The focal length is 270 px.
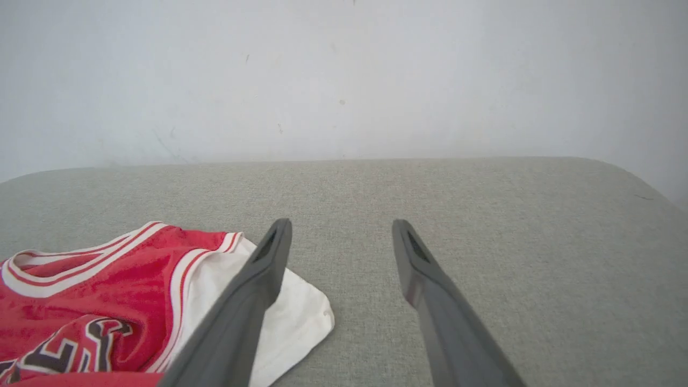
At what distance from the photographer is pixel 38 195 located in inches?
15.11

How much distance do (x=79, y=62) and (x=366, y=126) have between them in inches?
21.02

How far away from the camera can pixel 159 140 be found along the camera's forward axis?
0.563 m

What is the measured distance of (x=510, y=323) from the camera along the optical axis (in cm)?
19.4

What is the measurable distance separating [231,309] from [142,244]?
23.3cm

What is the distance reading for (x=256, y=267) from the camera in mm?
84

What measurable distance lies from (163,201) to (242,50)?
269mm

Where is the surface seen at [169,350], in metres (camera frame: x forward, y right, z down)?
(0.184, -0.120, 0.111)

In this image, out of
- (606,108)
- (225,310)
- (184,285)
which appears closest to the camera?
(225,310)

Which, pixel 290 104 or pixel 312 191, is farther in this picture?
pixel 290 104

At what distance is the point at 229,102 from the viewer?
19.48 inches

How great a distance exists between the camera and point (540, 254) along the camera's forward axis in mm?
242

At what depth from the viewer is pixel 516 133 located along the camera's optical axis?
1.619 feet

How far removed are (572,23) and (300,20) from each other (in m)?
0.402

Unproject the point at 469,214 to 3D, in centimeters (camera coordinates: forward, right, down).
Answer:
(28.6, 14.0, 2.4)

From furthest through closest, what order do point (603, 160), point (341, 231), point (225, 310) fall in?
point (603, 160) → point (341, 231) → point (225, 310)

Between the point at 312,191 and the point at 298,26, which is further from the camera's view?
the point at 298,26

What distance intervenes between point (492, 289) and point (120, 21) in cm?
62.7

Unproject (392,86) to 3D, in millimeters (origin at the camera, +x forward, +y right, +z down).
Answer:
(455, 88, -181)

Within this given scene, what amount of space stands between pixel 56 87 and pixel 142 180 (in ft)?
1.109

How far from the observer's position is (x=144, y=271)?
217 mm

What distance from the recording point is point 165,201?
336 mm

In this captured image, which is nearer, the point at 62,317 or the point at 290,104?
the point at 62,317
